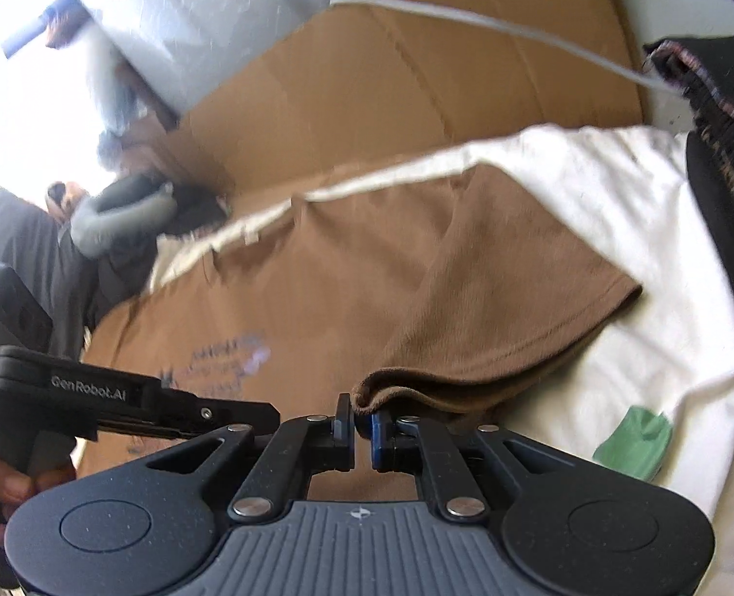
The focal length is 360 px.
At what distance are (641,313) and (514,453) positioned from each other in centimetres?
14.1

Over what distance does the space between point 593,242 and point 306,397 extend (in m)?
0.221

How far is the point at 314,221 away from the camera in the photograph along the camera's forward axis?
0.406 meters

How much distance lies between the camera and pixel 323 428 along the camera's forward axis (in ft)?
0.305

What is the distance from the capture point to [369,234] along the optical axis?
0.346 meters

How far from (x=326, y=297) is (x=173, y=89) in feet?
2.136

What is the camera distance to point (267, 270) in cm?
41.6

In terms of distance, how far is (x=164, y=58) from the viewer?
20.46 inches

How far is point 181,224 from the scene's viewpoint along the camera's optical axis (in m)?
0.690

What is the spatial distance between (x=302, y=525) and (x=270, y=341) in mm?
282

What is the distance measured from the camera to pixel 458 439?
8.4 centimetres

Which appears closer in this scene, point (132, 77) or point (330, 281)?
point (330, 281)

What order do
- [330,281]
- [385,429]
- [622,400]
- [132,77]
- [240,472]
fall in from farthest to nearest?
[132,77] > [330,281] > [622,400] > [385,429] > [240,472]

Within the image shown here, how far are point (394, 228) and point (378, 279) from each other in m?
0.065

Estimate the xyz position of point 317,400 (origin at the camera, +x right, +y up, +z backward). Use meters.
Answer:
(-0.034, -0.069, -0.234)

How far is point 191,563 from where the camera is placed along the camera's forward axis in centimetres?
3.7

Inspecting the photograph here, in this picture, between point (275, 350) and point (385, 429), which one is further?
point (275, 350)

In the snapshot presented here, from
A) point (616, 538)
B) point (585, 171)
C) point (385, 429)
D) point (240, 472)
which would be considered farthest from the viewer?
point (585, 171)

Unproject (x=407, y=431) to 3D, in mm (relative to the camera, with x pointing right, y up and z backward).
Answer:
(11, -37, -94)

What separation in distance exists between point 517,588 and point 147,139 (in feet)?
3.221

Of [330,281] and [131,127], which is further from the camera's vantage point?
[131,127]

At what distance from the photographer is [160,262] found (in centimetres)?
60.4

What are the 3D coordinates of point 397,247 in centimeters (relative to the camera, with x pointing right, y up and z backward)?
(2.6, 4.4, -30.2)
